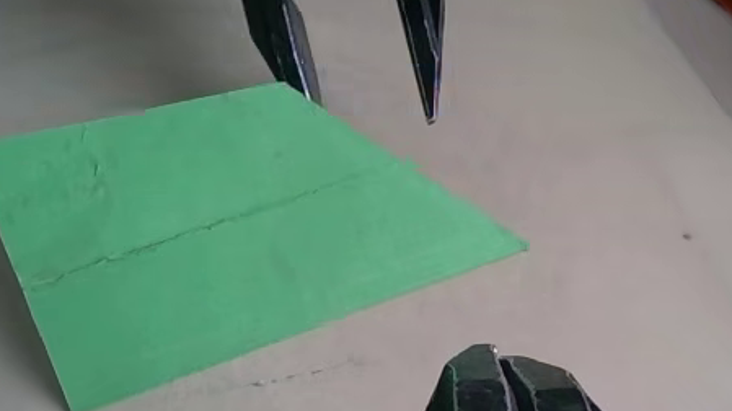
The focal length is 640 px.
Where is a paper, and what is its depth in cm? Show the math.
Pixel: (181, 237)
Edge pixels: (209, 98), (296, 334)
Size in pixels = sqrt((296 - 209)**2 + (334 - 98)**2) = 252 px
Physical size ~ 7.3 cm
Depth = focal length * physical size / size in pixels = 640 * 7.3 / 252 = 18.5 cm
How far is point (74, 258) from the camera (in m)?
0.176
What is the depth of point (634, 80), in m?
0.305
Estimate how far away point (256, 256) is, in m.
0.194
